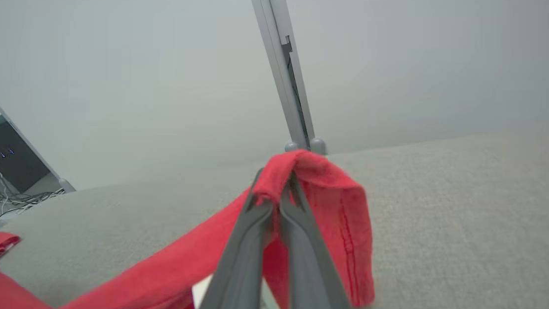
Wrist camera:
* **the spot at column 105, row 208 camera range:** 40.2 centimetres
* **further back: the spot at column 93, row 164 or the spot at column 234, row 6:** the spot at column 93, row 164
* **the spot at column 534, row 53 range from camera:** 43.6 centimetres
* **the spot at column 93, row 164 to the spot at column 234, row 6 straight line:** 76.3 centimetres
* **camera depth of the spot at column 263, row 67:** 56.6 centimetres
